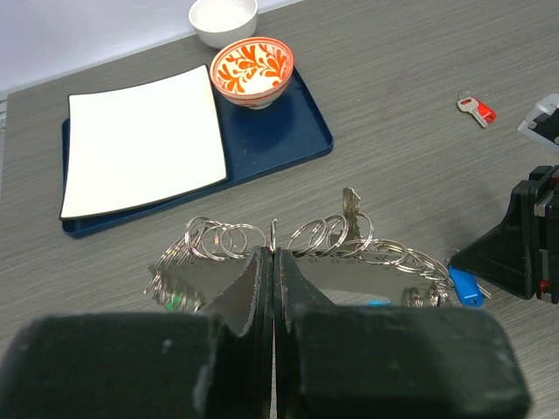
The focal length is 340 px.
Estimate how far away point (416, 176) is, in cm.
41.6
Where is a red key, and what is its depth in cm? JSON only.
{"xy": [478, 111], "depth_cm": 44.6}
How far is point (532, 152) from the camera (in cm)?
41.5
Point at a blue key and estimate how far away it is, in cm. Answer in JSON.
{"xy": [466, 286], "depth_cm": 34.4}
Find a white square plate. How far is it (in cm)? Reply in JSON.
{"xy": [140, 140], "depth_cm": 46.4}
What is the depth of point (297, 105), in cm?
48.6
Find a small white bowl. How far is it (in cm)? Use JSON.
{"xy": [224, 17], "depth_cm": 56.3}
